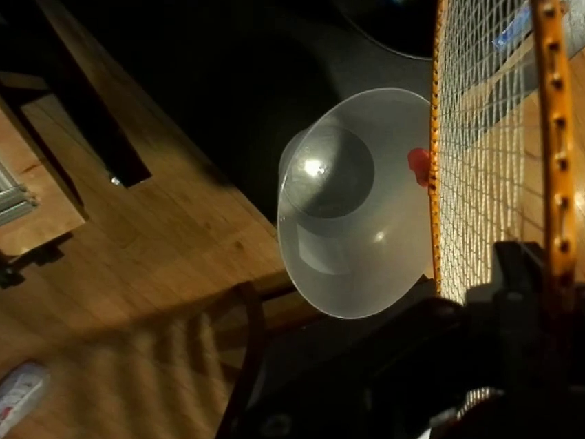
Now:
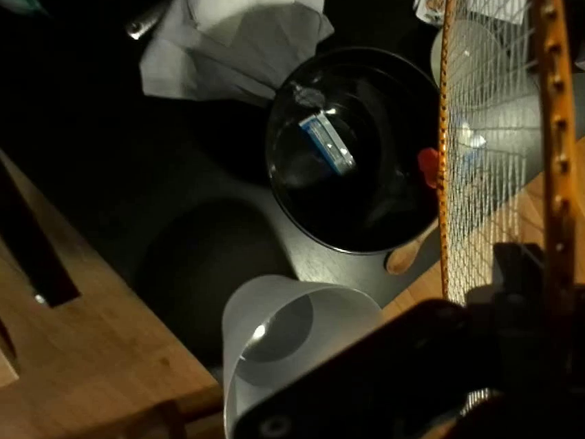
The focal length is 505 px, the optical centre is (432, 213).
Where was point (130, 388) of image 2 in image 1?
[209, 269]
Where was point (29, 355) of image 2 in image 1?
[113, 236]
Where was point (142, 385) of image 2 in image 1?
[219, 267]
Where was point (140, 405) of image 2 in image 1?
[219, 286]
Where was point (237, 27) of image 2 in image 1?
out of view
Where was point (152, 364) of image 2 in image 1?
[227, 247]
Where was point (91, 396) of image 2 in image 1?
[174, 276]
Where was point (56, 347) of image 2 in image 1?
[137, 229]
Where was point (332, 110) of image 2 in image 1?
out of view
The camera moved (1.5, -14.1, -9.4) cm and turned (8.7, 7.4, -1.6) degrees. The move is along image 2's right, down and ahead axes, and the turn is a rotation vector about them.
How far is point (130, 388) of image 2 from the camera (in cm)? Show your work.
In image 1: (209, 269)
Lens distortion: small
With the camera's turn undone = (209, 269) rotated by (-8.7, -7.4, 1.6) degrees = (115, 348)
Shift in y = 348 − 388 = -40 px
Pixels from centre = 348 − 213 = 135 px
Depth = (focal length × move down − pixels from centre × move ahead) ÷ shift = (505 × (-14.1) − 135 × (-9.4)) ÷ (-40) = (-7120.5 − (-1269)) ÷ (-40) = -5851.5 ÷ (-40) = 146.3 cm
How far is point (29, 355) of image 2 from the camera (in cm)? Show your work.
In image 1: (113, 236)
Lens distortion: small
With the camera's turn undone = (113, 236) rotated by (-8.7, -7.4, 1.6) degrees = (4, 309)
Shift in y = 309 − 355 = -46 px
Pixels from centre = 309 − 213 = 96 px
Depth = (focal length × move down − pixels from centre × move ahead) ÷ shift = (505 × (-14.1) − 96 × (-9.4)) ÷ (-46) = (-7120.5 − (-902.4)) ÷ (-46) = -6218.1 ÷ (-46) = 135.2 cm
